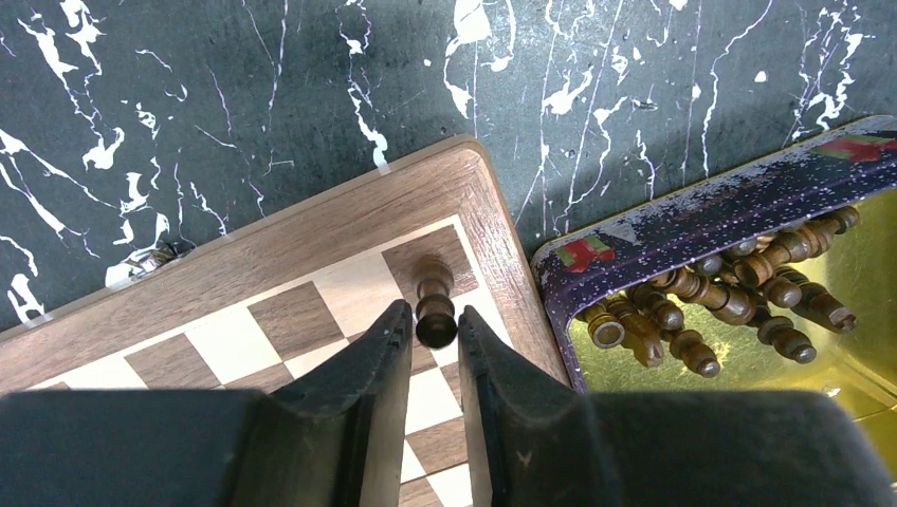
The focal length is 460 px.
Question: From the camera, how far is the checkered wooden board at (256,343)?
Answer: The camera's distance to the checkered wooden board at (256,343) comes out to 19.5cm.

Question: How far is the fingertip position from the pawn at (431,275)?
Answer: Measured from the fingertips, the pawn at (431,275) is 3.2cm away.

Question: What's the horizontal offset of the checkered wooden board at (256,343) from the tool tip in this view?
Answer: Centering the tool tip on the checkered wooden board at (256,343) calls for a sideways translation of 7.6cm left.

